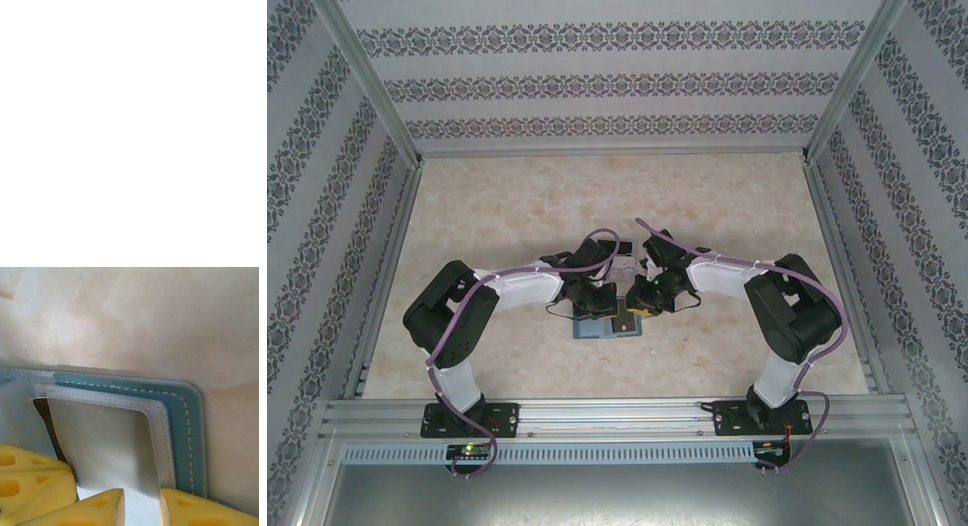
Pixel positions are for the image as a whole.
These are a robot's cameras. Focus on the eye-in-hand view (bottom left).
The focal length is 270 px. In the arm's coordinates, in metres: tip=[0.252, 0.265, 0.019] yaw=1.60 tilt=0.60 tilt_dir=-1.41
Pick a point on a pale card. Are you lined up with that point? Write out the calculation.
Pale card: pixel (104, 445)
Spot straight below the gripper: (149, 493)
Gap right in the picture ≈ -0.019 m
Gap up in the picture ≈ 0.014 m
Picture right, in the arm's axes = (cos(yaw), sin(yaw)) = (cos(1.60), sin(1.60)) = (-0.029, 1.000)
Picture up, in the arm's axes = (-sin(yaw), cos(yaw)) = (-1.000, -0.029)
Move = gap right × picture right + gap up × picture up = -0.019 × (-0.029, 1.000) + 0.014 × (-1.000, -0.029) = (-0.013, -0.019) m
Goal = tip + move = (0.252, 0.265) + (-0.013, -0.019) = (0.239, 0.246) m
Length of the move = √((-0.013)² + (-0.019)²) = 0.023 m
Lined up (within 0.02 m)? 0.023 ≥ 0.02, so no
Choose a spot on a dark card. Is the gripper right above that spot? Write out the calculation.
Dark card: pixel (52, 433)
Spot straight below the gripper: (149, 493)
Gap right in the picture ≈ -0.051 m
Gap up in the picture ≈ 0.005 m
Picture right, in the arm's axes = (cos(yaw), sin(yaw)) = (cos(1.60), sin(1.60)) = (-0.029, 1.000)
Picture up, in the arm's axes = (-sin(yaw), cos(yaw)) = (-1.000, -0.029)
Move = gap right × picture right + gap up × picture up = -0.051 × (-0.029, 1.000) + 0.005 × (-1.000, -0.029) = (-0.004, -0.051) m
Goal = tip + move = (0.252, 0.265) + (-0.004, -0.051) = (0.248, 0.214) m
Length of the move = √((-0.004)² + (-0.051)²) = 0.051 m
Lined up (within 0.02 m)? 0.051 ≥ 0.02, so no
